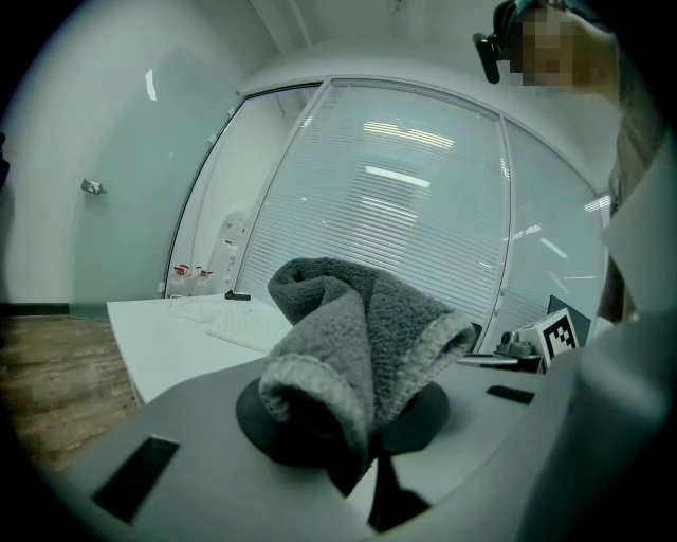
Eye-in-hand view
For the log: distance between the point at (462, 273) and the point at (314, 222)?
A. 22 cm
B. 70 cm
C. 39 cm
B
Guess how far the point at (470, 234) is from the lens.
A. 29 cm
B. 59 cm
B
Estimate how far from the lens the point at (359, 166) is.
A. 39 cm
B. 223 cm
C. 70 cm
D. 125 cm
C
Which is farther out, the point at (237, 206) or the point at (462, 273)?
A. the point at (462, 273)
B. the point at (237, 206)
B
